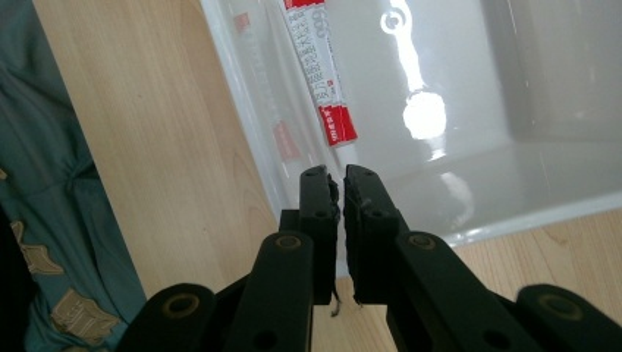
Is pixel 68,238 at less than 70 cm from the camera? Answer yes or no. yes
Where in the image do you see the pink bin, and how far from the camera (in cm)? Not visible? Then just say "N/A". N/A
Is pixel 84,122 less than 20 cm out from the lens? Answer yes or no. no
